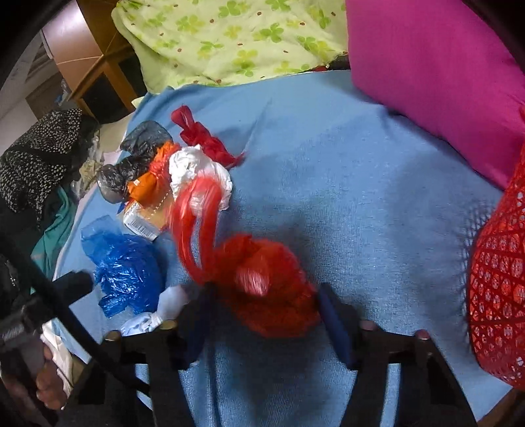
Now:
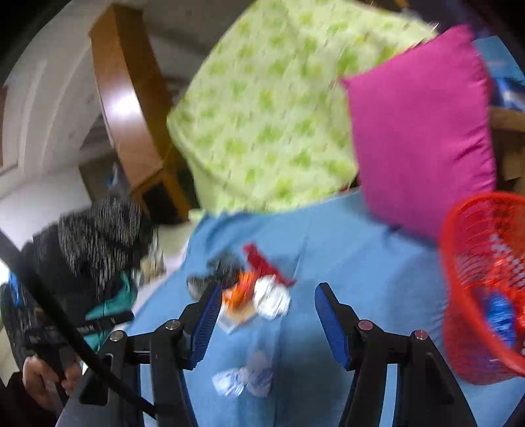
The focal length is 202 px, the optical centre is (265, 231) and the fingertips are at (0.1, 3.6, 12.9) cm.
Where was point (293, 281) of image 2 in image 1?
[242, 158]
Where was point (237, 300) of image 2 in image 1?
[147, 188]
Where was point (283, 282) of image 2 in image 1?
[226, 160]
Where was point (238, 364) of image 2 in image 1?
[151, 306]
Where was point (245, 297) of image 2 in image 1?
[159, 183]
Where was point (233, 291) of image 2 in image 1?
[142, 177]
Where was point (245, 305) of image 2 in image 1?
[164, 198]
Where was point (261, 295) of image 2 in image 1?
[180, 177]
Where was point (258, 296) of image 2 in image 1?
[176, 179]
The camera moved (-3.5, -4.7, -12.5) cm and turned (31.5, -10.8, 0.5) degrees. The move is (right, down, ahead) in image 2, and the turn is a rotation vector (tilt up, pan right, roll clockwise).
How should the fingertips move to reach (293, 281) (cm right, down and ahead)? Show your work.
Same point in image 1: (242, 158)
Lens distortion: too large to triangulate
Depth ≈ 37.5 cm
Right of the camera ≈ 5.3 cm
Down from the camera ≈ 9.5 cm
Offset = (right, down, depth) - fingertips = (5.3, 9.5, 37.5) - (0.1, 3.6, 12.9) = (5.2, 5.9, 24.6) cm
Between the fingers? no
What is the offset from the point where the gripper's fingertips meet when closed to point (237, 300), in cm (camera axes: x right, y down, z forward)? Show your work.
Same point in image 1: (147, 188)
Lens distortion: too large to triangulate
Depth ≈ 30.4 cm
Right of the camera ≈ -4.5 cm
Down from the camera ≈ 10.7 cm
Offset = (right, down, depth) - fingertips = (-4.5, 10.7, 30.4) - (0.1, 3.6, 12.9) = (-4.6, 7.1, 17.5) cm
Between the fingers? no
